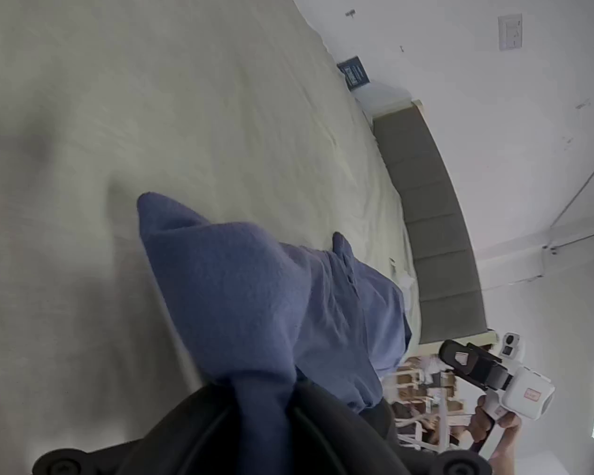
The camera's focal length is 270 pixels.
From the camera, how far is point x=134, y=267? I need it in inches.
I'd say 3.7 in.
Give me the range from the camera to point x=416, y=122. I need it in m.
The depth is 1.223 m.
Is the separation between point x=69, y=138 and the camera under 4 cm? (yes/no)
No.
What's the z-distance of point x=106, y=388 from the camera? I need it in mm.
It's roughly 71 mm from the lens.
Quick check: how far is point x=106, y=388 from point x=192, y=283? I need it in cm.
It's about 5.7 cm.
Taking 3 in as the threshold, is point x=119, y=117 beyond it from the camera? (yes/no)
Yes.
